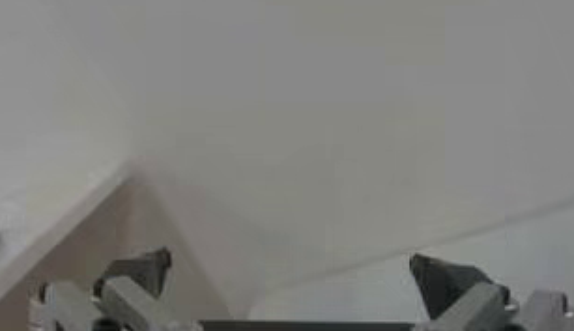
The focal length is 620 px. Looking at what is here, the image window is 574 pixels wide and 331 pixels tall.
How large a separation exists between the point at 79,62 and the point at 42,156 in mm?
123

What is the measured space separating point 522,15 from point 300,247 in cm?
34.2

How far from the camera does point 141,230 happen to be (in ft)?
2.38

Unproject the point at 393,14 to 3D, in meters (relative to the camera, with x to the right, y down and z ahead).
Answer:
(0.107, -0.152, 0.611)

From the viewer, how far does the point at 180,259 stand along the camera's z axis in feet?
2.40

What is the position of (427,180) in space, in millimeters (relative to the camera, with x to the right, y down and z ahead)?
(150, 15, 669)

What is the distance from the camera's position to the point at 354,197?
2.242ft

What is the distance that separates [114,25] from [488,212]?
1.468ft

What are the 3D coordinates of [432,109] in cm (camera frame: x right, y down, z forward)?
(15.1, -5.9, 64.2)

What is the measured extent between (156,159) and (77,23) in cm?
17.1

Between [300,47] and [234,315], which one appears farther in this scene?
[234,315]

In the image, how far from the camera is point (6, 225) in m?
0.57

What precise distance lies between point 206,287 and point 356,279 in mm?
181

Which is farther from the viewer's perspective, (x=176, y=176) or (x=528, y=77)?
(x=176, y=176)

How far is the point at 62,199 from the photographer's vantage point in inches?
23.64

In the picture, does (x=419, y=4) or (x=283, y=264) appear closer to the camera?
(x=419, y=4)

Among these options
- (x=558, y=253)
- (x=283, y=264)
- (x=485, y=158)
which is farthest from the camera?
(x=283, y=264)

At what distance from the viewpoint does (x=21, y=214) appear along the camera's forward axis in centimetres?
59.6

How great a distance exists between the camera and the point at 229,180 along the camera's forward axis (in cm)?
69.1

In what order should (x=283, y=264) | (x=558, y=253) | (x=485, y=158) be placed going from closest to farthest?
1. (x=558, y=253)
2. (x=485, y=158)
3. (x=283, y=264)

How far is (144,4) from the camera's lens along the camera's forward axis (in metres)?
0.63

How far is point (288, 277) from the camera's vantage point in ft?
2.38

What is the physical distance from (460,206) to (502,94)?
0.13 m
